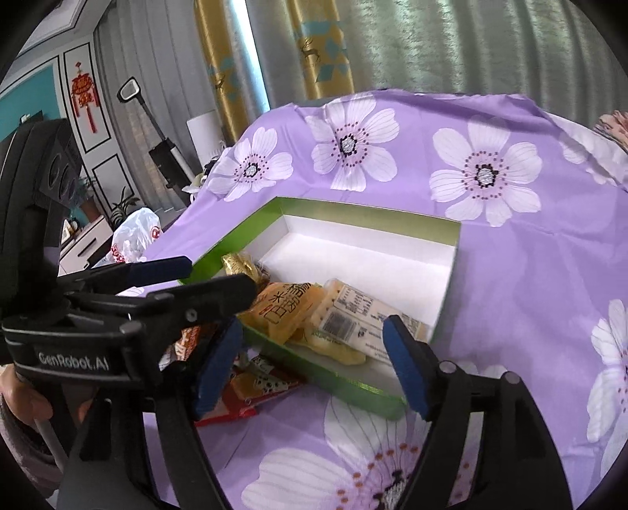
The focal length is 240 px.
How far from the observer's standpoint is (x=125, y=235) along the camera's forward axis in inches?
26.25

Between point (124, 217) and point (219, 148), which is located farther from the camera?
point (124, 217)

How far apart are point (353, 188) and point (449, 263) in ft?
1.050

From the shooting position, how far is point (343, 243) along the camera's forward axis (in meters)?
0.352

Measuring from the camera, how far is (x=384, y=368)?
0.198 metres

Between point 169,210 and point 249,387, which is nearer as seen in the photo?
point 249,387

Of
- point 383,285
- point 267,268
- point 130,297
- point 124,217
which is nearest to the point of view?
point 130,297

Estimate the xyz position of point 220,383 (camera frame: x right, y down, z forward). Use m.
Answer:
(-0.037, 0.050, 0.080)

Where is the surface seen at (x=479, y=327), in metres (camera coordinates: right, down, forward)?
(0.169, 0.073, 0.198)

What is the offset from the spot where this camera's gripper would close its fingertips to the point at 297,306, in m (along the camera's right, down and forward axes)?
(-0.018, 0.012, 0.101)

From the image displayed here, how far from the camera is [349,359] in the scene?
200mm

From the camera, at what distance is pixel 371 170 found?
0.493 meters

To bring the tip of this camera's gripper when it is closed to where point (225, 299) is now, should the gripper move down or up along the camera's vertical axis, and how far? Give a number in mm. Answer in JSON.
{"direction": "up", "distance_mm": 18}

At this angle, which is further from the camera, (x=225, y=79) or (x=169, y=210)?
(x=169, y=210)

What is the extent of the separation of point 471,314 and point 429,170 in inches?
12.48

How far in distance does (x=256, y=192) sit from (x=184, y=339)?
439 mm

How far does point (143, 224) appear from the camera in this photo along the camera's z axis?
27.90 inches

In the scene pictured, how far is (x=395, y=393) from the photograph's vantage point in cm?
17.6

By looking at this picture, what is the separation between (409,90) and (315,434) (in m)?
1.010

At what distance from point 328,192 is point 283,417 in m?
0.435

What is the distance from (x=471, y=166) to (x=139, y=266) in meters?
0.518

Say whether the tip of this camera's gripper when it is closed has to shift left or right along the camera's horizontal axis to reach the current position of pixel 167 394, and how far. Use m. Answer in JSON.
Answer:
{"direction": "left", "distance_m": 0.048}

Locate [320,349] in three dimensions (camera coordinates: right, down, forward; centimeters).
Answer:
(0.5, 8.6, 21.3)

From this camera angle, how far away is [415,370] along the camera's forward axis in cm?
7.5

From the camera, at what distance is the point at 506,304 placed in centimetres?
20.2

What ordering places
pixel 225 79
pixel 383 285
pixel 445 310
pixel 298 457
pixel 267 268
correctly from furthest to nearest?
pixel 225 79 → pixel 267 268 → pixel 383 285 → pixel 445 310 → pixel 298 457

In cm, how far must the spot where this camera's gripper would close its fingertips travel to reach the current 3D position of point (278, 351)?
6.7
